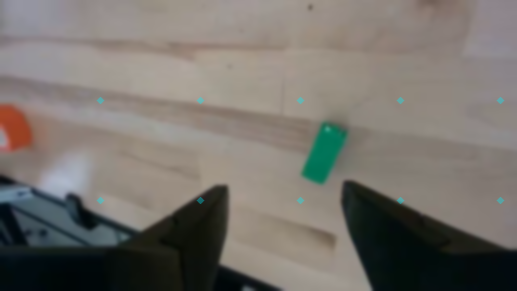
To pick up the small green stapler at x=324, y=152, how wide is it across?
around 0.016 metres

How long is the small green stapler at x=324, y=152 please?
around 0.038 metres

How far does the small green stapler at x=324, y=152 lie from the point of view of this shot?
around 0.167 metres

